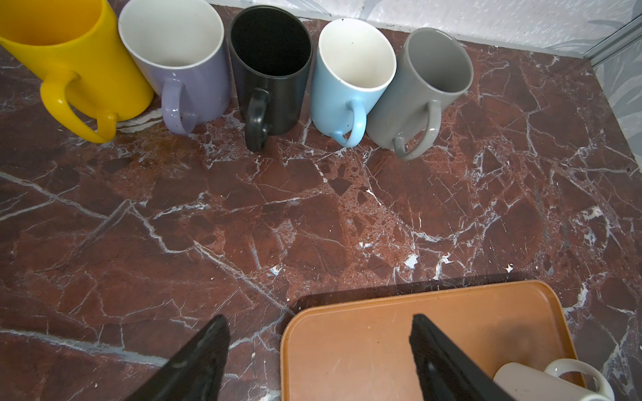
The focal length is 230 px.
(1) If the arm reached for the image centre instead of the yellow mug @ [59, 35], which way would it be off from the yellow mug @ [59, 35], left or right?
Solution: right
(2) Which direction, left or right, should a viewer glance to move from the white ceramic mug @ [529, 385] over to the yellow mug @ [59, 35] in this picture?
Solution: left
